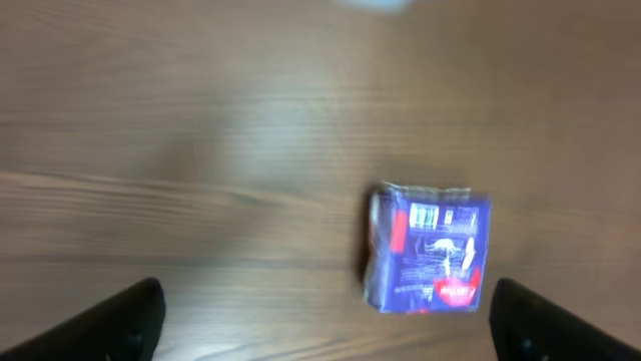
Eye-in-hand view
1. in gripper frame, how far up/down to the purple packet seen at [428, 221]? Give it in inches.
Down: 4.2 in.
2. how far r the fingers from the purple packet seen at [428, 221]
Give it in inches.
Approximately 9.9 in.
